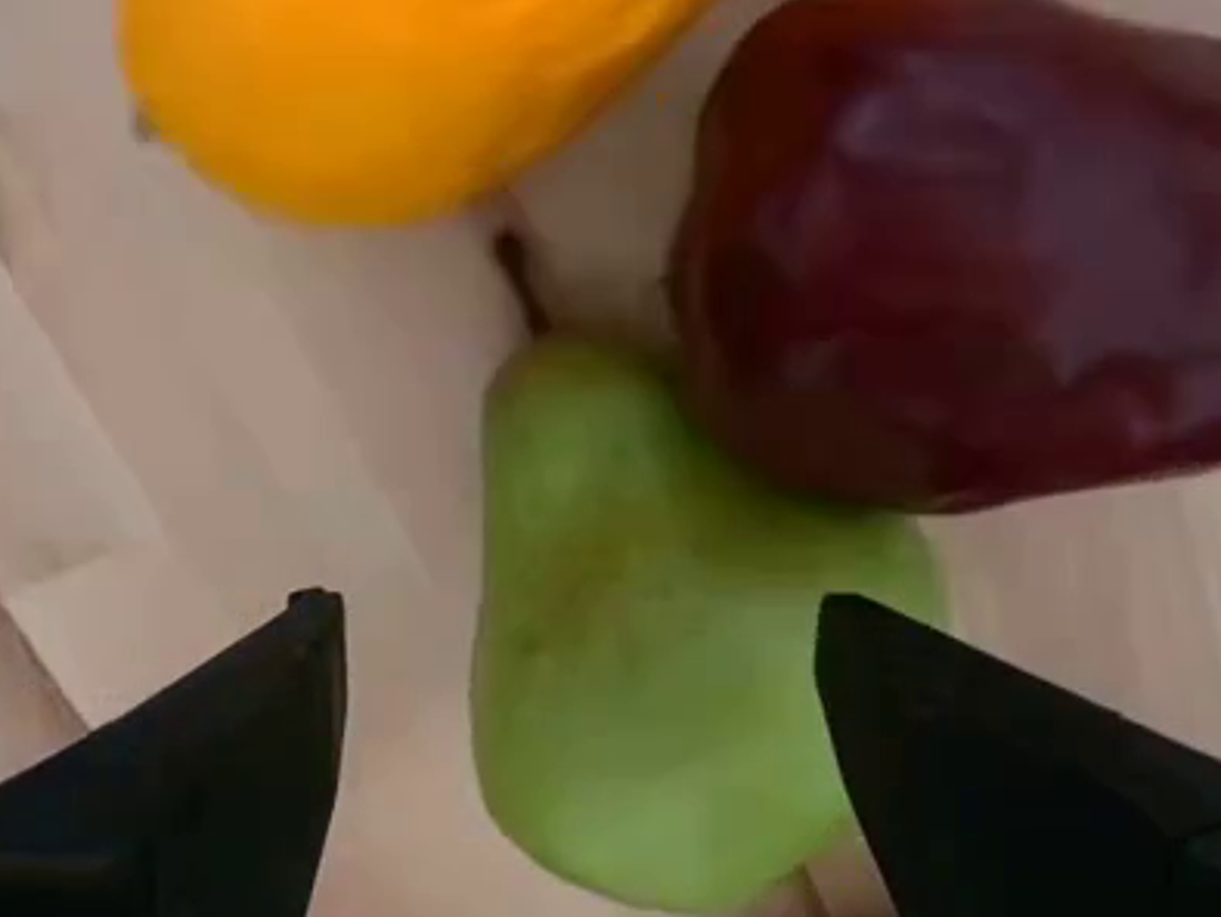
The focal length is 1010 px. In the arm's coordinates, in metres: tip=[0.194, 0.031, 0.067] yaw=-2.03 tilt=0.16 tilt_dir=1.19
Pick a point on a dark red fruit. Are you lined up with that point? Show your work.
Dark red fruit: pixel (1030, 230)
Spot straight below the gripper: (612, 514)
Offset right in the picture ≈ 0.043 m
Offset up in the picture ≈ 0.041 m
Picture right, in the arm's axes = (cos(yaw), sin(yaw)) = (cos(-2.03), sin(-2.03)) = (-0.443, -0.896)
Picture up, in the arm's axes = (-sin(yaw), cos(yaw)) = (0.896, -0.443)
Move = offset right × picture right + offset up × picture up = 0.043 × (-0.443, -0.896) + 0.041 × (0.896, -0.443) = (0.018, -0.057) m
Target = tip + move = (0.194, 0.031) + (0.018, -0.057) = (0.212, -0.026) m
Length of the move = √(0.018² + (-0.057)²) = 0.060 m
Lined up (within 0.02 m)? 0.060 ≥ 0.02, so no
